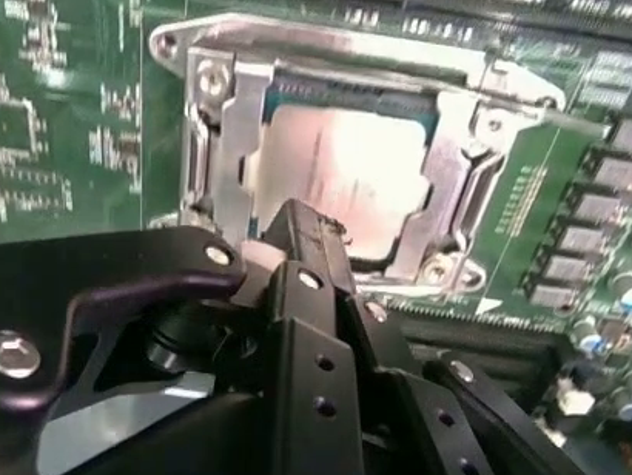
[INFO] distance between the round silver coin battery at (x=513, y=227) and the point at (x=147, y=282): not visible
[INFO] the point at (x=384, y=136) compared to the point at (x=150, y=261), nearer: the point at (x=150, y=261)
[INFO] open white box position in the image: can't see any open white box
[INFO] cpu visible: Y
